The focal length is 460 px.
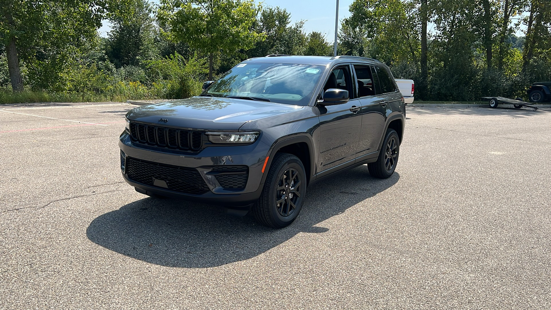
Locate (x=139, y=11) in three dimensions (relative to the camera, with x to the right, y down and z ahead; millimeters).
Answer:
(-17540, -18474, 59375)

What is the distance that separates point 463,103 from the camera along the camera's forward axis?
27531mm

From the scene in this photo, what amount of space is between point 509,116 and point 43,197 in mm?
19242

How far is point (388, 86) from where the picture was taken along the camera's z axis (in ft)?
23.4

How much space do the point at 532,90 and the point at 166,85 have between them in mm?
23212

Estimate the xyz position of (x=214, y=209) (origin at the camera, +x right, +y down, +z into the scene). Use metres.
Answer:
(-0.70, 0.62, 5.21)

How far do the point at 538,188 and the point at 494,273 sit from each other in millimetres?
3704

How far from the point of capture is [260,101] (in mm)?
5215

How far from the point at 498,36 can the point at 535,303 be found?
33.7 metres

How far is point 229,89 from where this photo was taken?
5.73m

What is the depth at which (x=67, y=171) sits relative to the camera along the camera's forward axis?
673 cm

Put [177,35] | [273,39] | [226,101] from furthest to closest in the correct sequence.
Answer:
[273,39]
[177,35]
[226,101]

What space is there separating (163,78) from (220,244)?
2326 cm

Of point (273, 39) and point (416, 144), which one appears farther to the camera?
point (273, 39)

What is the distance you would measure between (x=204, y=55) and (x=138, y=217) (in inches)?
840

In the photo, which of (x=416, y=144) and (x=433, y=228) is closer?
(x=433, y=228)

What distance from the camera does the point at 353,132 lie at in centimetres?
590

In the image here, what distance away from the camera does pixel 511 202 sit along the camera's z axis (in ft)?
20.0

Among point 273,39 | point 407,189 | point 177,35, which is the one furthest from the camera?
point 273,39

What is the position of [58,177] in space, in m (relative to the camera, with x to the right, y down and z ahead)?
(-3.00, 0.31, 6.35)

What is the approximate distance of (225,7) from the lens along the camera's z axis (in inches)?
795

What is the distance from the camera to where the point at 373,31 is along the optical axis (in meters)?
49.2
